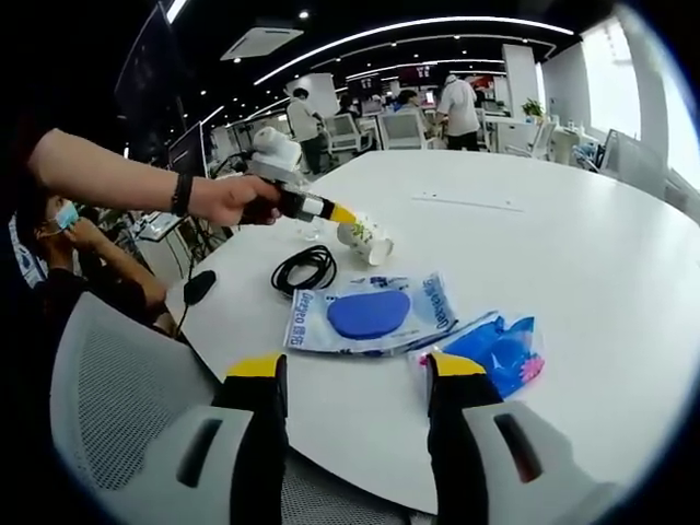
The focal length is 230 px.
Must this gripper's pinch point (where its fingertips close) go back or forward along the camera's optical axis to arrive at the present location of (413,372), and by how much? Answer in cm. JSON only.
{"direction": "forward", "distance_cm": 9.3}

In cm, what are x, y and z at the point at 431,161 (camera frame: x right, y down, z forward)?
(31.1, -38.9, 83.0)

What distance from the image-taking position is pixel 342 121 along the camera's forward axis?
263.2 centimetres

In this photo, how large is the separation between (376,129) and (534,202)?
10.188 ft

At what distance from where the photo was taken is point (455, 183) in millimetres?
602

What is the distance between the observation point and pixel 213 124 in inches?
165.12

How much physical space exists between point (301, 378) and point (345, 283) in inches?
6.46

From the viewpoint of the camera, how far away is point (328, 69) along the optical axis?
164.43 inches

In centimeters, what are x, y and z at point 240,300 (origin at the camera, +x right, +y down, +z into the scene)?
(-20.7, 7.6, 38.2)

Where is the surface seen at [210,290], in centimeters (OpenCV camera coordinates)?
(-30.8, 6.8, 42.8)

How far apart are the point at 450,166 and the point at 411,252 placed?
0.533 meters

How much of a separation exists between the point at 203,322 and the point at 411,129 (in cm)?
240.3

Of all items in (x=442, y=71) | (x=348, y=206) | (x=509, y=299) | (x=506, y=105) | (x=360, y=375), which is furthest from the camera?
(x=506, y=105)

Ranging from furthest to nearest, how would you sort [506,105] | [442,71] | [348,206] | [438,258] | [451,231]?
[506,105]
[442,71]
[348,206]
[451,231]
[438,258]

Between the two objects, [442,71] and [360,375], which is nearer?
[360,375]

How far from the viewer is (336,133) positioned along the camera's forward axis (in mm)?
2795

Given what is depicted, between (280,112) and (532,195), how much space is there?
568.0 cm

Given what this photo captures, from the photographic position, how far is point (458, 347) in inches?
8.60

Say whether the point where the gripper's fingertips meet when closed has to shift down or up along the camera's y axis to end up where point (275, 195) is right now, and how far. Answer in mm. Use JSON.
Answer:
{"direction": "up", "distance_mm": 144}

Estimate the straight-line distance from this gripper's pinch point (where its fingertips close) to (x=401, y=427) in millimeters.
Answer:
120

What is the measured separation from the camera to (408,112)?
1.953m

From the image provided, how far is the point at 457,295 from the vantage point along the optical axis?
0.952 ft

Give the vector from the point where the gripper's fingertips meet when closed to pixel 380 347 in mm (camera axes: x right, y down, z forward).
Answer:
(19, 44, 119)

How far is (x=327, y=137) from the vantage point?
292.8 centimetres

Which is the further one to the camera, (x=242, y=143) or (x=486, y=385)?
(x=242, y=143)

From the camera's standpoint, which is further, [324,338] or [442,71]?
[442,71]

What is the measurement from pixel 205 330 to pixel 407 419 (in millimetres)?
349
